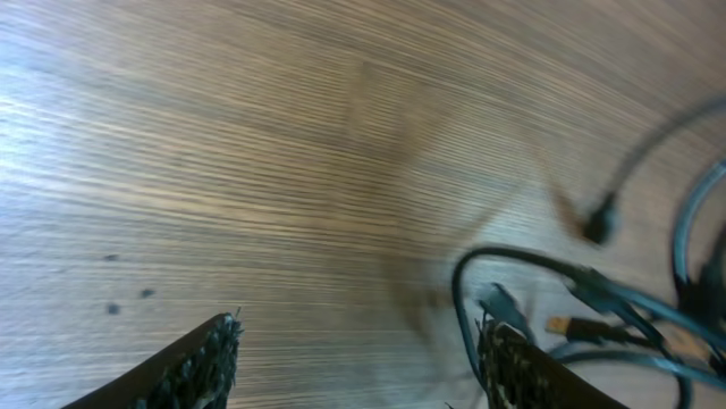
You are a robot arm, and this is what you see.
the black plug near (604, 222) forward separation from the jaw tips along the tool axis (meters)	0.193
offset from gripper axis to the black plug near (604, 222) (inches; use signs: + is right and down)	(7.8, 2.8)
